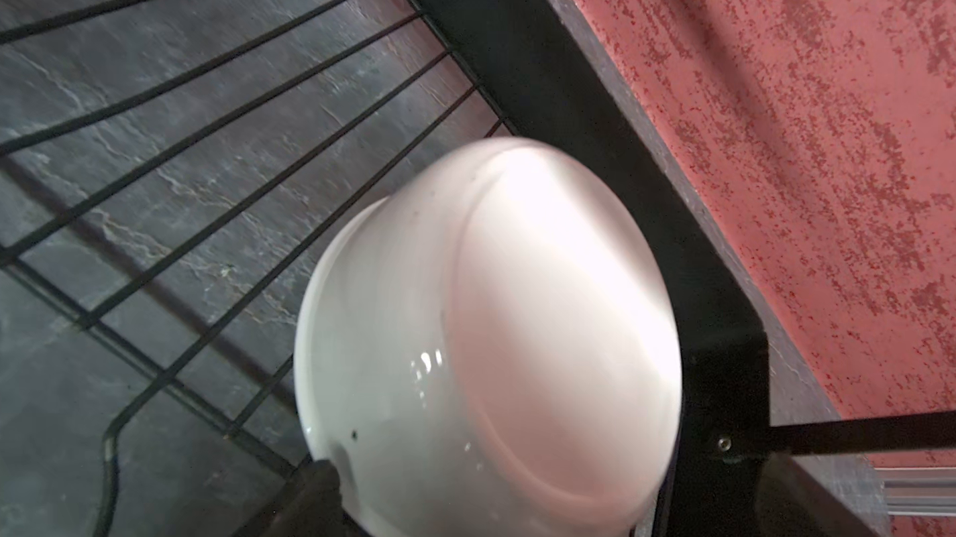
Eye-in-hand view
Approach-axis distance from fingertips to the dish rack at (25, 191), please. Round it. 4 cm.
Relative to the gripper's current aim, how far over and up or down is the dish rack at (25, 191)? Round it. Approximately 12 cm to the left and 5 cm up.
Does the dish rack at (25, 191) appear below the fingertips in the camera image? No.
